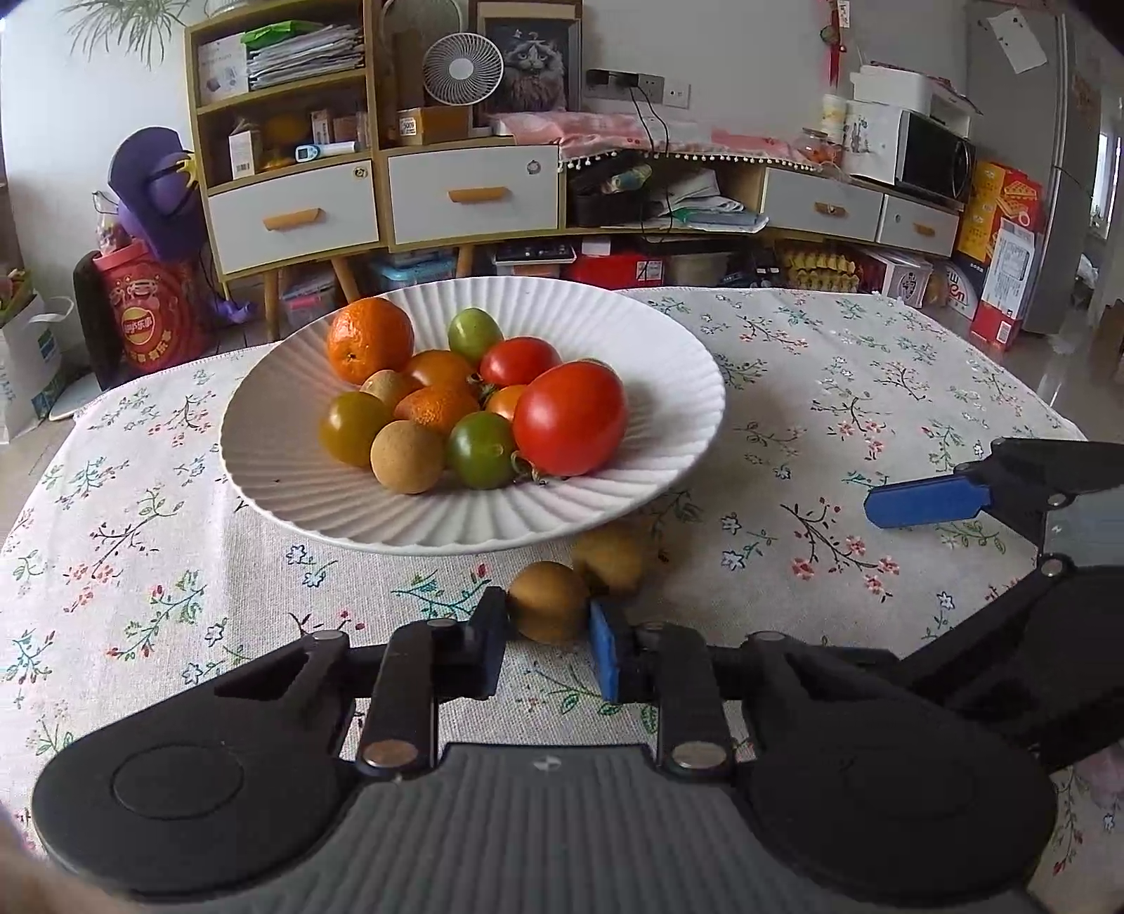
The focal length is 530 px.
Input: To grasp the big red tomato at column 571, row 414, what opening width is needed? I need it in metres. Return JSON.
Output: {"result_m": 0.037}
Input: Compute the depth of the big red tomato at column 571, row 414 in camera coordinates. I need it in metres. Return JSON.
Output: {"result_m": 0.162}
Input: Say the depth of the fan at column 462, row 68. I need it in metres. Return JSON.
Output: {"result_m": 0.870}
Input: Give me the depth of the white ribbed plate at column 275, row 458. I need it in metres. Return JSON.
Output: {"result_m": 0.179}
